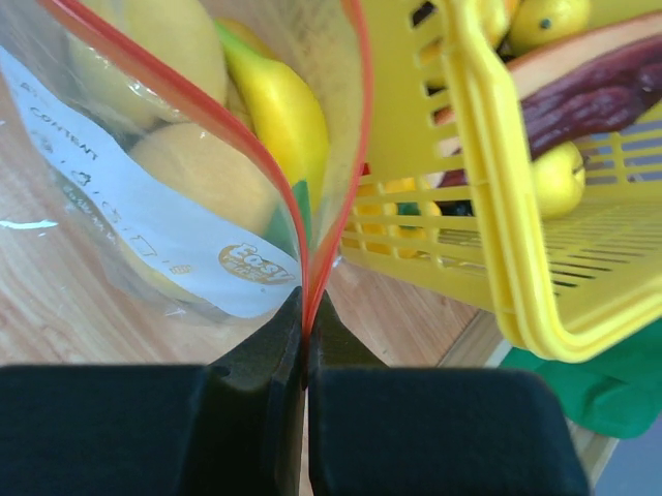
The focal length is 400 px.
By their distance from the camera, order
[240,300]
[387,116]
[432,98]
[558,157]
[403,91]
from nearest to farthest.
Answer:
[240,300], [432,98], [403,91], [387,116], [558,157]

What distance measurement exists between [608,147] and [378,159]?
10.77 inches

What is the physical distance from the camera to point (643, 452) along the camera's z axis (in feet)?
1.610

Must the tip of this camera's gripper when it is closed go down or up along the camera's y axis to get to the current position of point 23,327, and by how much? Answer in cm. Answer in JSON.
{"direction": "down", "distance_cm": 3.9}

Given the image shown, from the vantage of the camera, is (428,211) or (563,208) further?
(563,208)

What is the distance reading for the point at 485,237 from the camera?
0.566 ft

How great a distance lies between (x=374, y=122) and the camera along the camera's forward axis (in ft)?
0.835

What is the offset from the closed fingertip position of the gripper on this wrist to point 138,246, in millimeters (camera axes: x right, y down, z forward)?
(-70, -19, 12)

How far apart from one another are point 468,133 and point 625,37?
240 millimetres

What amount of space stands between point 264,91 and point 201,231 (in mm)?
78

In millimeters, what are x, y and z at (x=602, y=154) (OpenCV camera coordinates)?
(271, -90, 393)

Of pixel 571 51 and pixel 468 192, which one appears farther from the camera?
pixel 571 51

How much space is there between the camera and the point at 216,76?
17.9 cm

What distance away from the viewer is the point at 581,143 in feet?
1.323

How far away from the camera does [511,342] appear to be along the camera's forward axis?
0.579ft

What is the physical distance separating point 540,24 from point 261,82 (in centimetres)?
25.5

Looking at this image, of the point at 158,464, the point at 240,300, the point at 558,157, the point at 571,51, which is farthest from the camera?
the point at 558,157

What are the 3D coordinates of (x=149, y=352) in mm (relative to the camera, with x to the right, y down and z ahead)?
(-142, 86, 319)

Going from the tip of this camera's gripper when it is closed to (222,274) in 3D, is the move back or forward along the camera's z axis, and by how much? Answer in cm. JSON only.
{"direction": "forward", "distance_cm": 2.1}

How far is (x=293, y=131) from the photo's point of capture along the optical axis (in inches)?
7.77

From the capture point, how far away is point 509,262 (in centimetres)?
16.3

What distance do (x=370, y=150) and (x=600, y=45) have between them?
0.657 ft

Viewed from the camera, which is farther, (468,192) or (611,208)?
(611,208)

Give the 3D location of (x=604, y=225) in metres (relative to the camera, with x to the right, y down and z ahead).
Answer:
(0.225, -0.016, 0.324)

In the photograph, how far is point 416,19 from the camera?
20.4 centimetres

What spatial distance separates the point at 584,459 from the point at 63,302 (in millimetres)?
586

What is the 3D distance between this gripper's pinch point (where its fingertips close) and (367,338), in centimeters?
26.7
